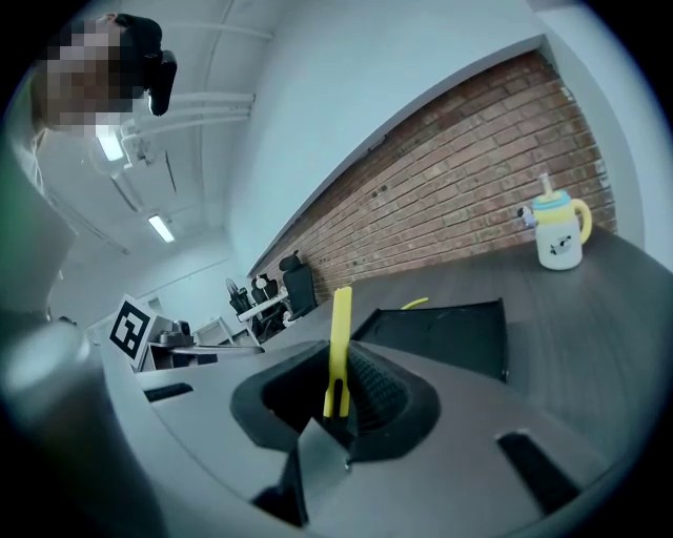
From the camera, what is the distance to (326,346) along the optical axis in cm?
10.1

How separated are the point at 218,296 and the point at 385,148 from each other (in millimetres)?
4683

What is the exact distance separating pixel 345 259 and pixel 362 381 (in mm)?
1156

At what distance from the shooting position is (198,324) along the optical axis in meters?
3.11

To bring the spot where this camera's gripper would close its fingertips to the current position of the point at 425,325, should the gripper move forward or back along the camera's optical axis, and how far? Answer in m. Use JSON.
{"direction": "forward", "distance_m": 0.119}

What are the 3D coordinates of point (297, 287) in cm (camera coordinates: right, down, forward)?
(-41.0, 22.8, 159.4)

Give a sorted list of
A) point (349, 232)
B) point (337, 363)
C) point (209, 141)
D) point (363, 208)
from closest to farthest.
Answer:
point (337, 363)
point (363, 208)
point (349, 232)
point (209, 141)

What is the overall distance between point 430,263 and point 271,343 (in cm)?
86.6

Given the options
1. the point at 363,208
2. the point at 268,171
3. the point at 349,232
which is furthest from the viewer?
the point at 268,171

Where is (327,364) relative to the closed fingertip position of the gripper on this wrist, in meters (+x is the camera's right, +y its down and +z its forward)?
(0.000, 0.016, -0.006)

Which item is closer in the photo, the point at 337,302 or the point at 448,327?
the point at 337,302

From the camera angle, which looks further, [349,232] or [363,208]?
[349,232]

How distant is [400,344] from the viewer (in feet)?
0.71

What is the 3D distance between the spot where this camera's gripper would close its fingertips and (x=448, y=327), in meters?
0.19

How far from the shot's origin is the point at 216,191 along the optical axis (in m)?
2.51

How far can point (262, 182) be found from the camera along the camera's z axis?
1.46 metres

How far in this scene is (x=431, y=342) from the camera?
0.616ft

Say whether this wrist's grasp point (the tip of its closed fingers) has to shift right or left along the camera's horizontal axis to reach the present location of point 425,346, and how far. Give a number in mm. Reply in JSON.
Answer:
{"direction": "right", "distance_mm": 128}

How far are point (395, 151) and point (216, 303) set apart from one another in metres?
4.75

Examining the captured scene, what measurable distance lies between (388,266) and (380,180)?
1.699ft

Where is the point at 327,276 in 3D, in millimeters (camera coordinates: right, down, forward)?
(-90, 111, 1503)

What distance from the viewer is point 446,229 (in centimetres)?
66.0

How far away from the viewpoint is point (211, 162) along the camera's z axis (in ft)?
5.92

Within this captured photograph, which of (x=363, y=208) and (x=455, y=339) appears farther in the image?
(x=363, y=208)

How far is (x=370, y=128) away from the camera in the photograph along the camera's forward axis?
0.59m

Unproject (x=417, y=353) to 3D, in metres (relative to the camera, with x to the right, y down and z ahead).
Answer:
(0.108, 0.118, 0.182)

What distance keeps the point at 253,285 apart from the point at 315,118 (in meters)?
2.10
